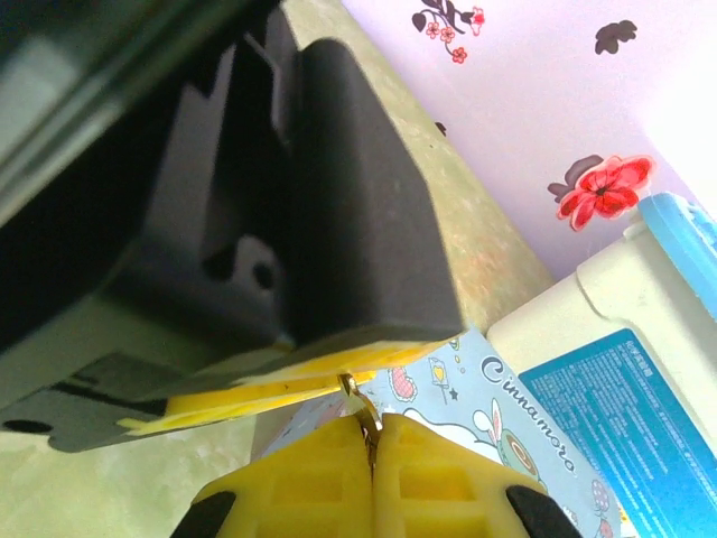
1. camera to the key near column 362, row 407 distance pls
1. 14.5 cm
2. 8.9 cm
2.
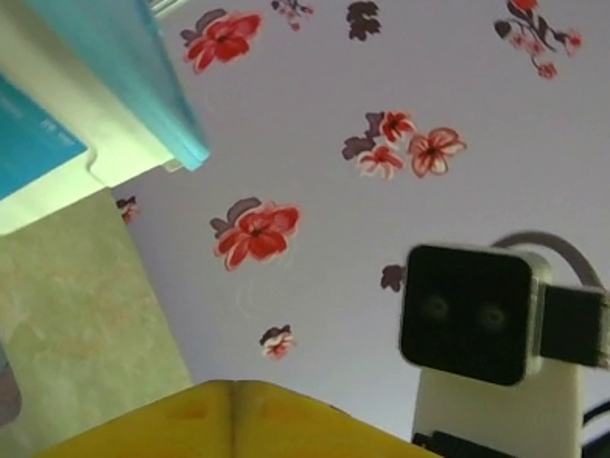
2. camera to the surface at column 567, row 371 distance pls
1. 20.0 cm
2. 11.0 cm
1.
